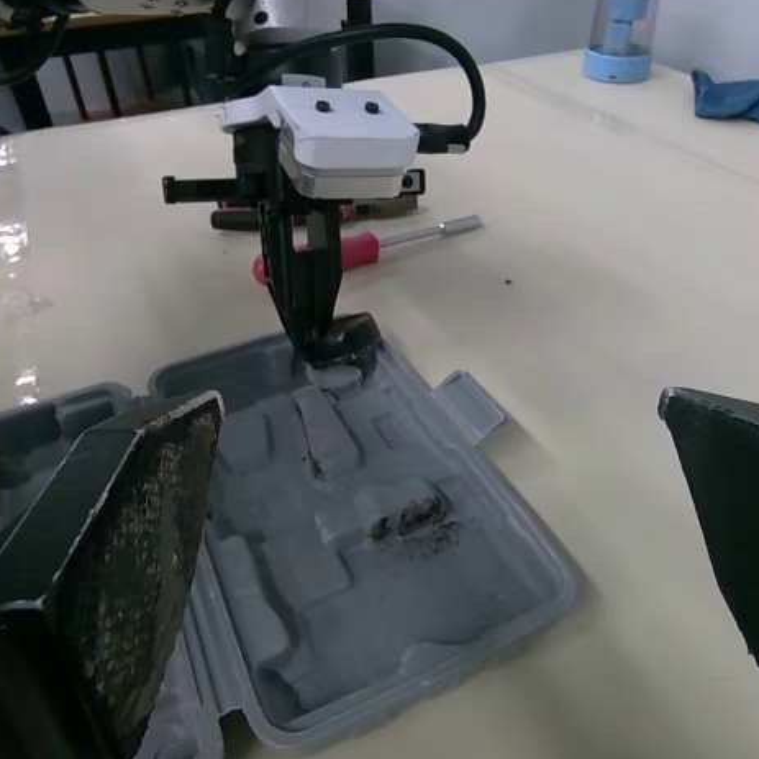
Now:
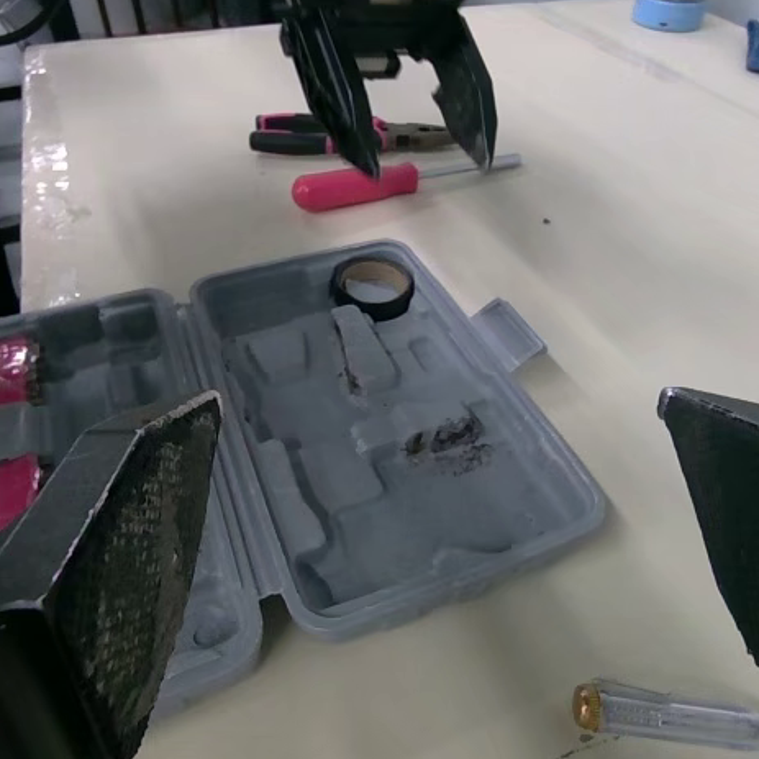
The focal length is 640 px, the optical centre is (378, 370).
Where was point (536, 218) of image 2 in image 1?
[498, 280]
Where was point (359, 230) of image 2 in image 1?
hidden
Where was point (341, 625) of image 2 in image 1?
[306, 739]
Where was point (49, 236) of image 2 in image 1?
[10, 331]
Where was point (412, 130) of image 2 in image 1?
[371, 200]
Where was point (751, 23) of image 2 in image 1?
[695, 72]
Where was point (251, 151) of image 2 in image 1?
[214, 230]
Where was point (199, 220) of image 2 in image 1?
[161, 304]
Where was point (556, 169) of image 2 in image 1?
[515, 228]
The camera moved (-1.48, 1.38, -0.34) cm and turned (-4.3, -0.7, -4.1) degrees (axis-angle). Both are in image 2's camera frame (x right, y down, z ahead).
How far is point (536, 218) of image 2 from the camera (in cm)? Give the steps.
Same point in image 1: (498, 280)
Lens distortion: small
With the camera's turn undone = (498, 280) rotated by (4.3, 0.7, 4.1) degrees = (516, 239)
Disparity in y = 239 - 218 = 21 px
Pixels from centre = 239 - 370 = -131 px
Depth = (focal length * move down - pixels from centre * move ahead) / disparity = (640 * 1.38 - (-131) * (-0.34)) / 21 = (883.2 - 44.54) / 21 = 838.66 / 21 = 39.9 cm
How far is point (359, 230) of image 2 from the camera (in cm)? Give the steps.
Same point in image 1: hidden, so can't triangulate
Depth ~ 39.4 cm
